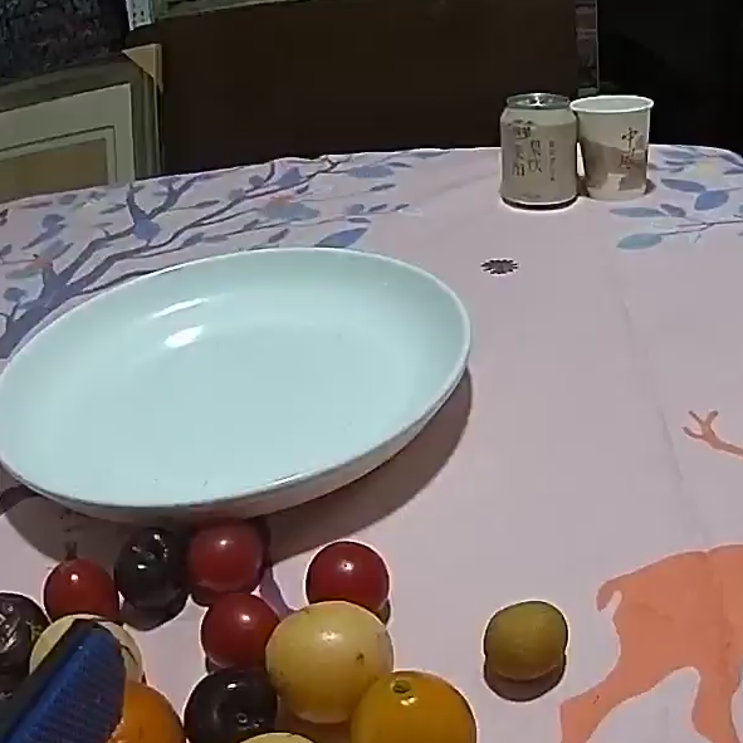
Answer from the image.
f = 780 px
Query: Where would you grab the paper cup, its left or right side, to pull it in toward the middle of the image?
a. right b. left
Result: b.
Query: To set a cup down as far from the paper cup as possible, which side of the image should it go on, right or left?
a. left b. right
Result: a.
